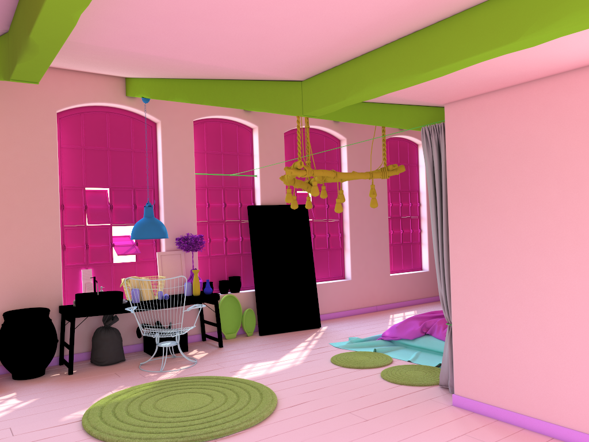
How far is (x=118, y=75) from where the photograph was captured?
23.1ft

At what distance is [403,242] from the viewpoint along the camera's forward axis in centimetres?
1136

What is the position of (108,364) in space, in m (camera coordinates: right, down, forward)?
(-2.51, 1.86, 6.91)

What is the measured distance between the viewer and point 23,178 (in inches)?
271

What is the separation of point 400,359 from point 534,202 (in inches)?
126

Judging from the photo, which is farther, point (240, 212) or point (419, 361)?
point (240, 212)

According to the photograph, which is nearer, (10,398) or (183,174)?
(10,398)

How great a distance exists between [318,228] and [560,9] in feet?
25.4

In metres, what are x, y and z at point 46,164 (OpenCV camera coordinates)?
(-3.42, -0.85, 7.03)

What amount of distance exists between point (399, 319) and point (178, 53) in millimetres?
7376

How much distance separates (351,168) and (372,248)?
1.70m

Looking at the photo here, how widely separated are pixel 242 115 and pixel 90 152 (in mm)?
2604

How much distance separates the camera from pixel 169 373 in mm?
6438

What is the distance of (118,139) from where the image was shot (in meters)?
7.81

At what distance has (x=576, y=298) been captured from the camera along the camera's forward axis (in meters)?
3.99

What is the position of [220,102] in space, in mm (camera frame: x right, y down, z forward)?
(-755, -1258, 5171)

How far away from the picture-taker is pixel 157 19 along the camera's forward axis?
2766 millimetres

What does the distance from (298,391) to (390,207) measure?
636 centimetres

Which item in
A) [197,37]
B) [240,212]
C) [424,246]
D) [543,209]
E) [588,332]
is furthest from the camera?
[424,246]

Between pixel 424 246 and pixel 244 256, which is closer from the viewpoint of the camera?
pixel 244 256

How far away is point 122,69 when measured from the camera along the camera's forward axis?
547 centimetres

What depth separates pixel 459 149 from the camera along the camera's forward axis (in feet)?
15.9

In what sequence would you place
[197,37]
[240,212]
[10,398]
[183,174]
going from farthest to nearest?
[240,212] > [183,174] > [10,398] > [197,37]
